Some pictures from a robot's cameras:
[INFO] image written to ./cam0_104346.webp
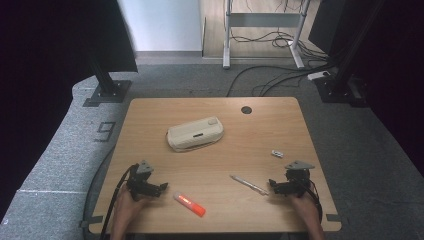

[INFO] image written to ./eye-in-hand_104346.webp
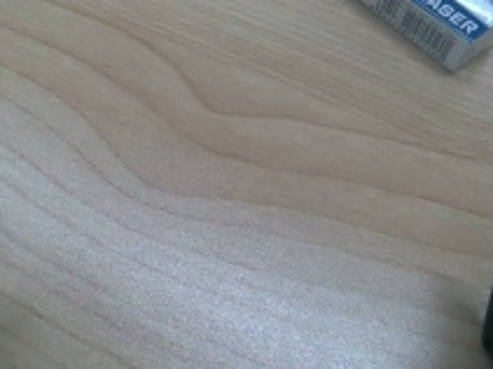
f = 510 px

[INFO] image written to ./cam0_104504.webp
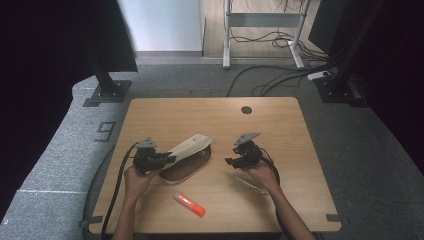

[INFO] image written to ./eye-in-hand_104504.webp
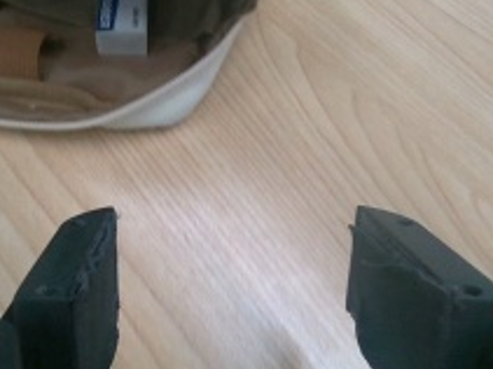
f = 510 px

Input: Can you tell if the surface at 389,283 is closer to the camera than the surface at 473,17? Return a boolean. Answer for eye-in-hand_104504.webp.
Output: True
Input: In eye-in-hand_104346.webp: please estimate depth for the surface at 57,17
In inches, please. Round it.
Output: About 5 in.
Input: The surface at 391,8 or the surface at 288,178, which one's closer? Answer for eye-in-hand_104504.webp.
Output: The surface at 288,178.
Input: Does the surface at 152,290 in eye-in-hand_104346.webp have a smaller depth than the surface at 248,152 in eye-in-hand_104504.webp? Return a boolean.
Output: True
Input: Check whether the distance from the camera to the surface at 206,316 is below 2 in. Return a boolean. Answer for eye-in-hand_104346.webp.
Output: False
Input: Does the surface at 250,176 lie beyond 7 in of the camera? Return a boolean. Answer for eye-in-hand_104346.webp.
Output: False
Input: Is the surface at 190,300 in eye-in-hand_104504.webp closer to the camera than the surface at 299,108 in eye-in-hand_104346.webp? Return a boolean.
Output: False
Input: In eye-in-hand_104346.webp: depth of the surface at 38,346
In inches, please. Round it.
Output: About 4 in.
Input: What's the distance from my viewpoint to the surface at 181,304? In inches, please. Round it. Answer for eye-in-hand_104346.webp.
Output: About 4 in.
